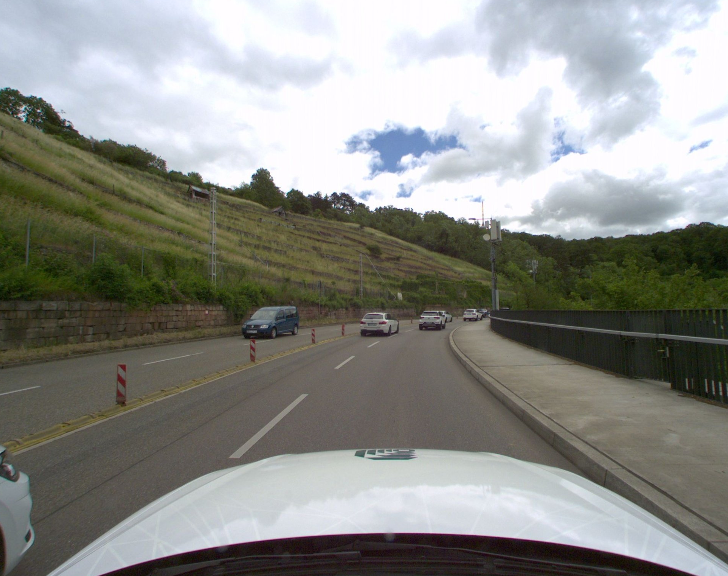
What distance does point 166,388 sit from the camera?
25.2ft

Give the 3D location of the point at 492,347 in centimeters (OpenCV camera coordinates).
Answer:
(473, 212, 1316)

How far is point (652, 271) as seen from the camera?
438 inches

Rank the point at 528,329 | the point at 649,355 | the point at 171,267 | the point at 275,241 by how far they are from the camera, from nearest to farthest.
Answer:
the point at 649,355, the point at 528,329, the point at 171,267, the point at 275,241

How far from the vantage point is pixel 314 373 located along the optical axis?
30.4ft

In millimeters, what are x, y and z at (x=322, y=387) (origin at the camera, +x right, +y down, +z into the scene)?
(-829, 1996, 7432)

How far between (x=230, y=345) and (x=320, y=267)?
39466 mm

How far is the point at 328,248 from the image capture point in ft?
242

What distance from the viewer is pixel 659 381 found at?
20.6ft

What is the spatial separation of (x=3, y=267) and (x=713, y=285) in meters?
20.6

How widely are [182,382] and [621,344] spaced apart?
9247mm

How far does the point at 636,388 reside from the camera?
19.3ft

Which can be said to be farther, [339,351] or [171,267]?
[171,267]

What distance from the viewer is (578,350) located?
889 centimetres

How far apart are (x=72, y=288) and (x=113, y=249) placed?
11.7ft

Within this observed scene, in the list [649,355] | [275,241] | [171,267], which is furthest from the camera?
[275,241]

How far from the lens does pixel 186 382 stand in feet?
27.2

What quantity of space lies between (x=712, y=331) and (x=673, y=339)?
29.0 inches

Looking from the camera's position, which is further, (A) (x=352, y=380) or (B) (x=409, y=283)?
(B) (x=409, y=283)

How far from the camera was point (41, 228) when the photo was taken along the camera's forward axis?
50.2ft

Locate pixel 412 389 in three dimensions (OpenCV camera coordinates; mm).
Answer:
(968, 1991, 7177)

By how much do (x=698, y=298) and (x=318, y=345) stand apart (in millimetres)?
13600

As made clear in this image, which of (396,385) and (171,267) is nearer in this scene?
(396,385)
